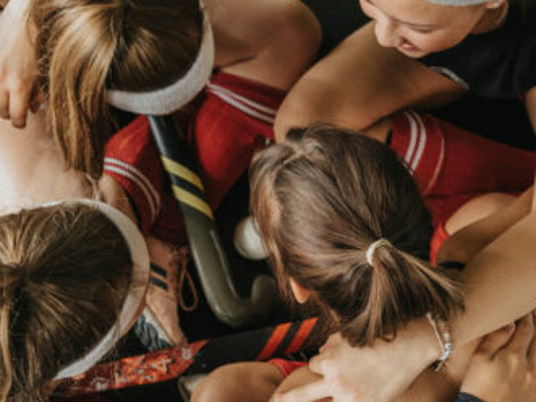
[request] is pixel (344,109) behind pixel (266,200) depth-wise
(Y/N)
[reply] Y
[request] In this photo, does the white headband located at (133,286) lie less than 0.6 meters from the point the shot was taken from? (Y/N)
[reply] N
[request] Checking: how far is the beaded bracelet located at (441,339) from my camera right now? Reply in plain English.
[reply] Approximately 1.14 meters.
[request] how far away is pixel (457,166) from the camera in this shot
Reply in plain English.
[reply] Its depth is about 1.55 meters.
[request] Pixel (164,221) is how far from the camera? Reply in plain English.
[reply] Roughly 1.56 meters from the viewpoint.
